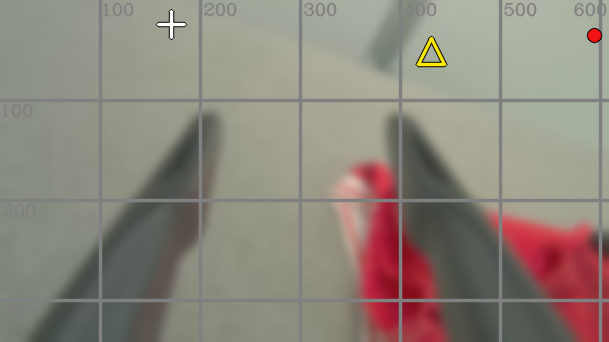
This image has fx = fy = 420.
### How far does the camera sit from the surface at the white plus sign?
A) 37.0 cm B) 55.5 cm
A

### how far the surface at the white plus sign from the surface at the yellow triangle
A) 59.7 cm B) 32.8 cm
A

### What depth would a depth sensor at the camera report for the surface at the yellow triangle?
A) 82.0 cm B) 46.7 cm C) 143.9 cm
A

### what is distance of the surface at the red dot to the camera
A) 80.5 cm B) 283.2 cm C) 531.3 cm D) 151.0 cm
A

